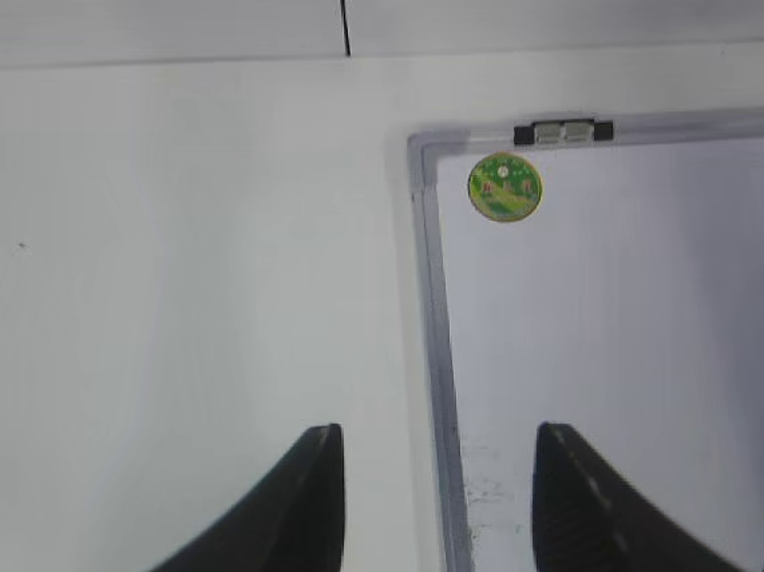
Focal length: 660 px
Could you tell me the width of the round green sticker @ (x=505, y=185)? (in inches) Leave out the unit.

2.1

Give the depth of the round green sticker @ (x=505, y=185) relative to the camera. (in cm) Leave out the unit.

47.7

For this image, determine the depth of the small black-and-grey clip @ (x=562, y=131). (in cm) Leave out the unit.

48.7

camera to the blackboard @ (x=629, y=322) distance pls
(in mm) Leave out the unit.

456

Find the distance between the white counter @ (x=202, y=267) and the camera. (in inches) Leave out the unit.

18.1

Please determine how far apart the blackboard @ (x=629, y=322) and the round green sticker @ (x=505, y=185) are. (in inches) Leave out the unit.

5.2

